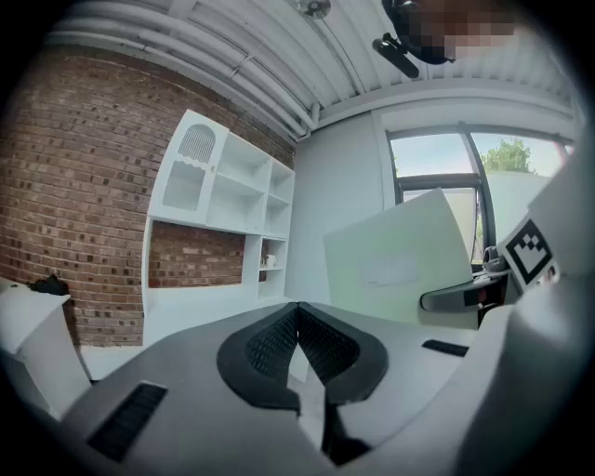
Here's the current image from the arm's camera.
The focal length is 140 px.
### Need to know the nearer one: the board at <400, 261> or the surface at <246, 179>. Tell me briefly.
The board at <400, 261> is nearer.

### If I'm looking through this camera, how far away is the surface at <292, 180>? Tell me briefly.
It's 1281 mm away.

### between the surface at <366, 288> and the surface at <293, 292> which is further from camera
Tell me briefly.
The surface at <293, 292> is deeper.

### What's the range from the camera to the surface at <408, 163>? Tell me briefly.
It's about 1090 mm away.

### Any idea how far the board at <400, 261> is from the surface at <246, 179>? Tell me briefly.
My estimate is 1242 mm.

### depth of the surface at <367, 138>
Tell me briefly.
The surface at <367, 138> sits about 1181 mm away.

### How far away does the surface at <361, 123> sit from the point where this was shot? Tell me briefly.
It's roughly 1236 mm from the lens.

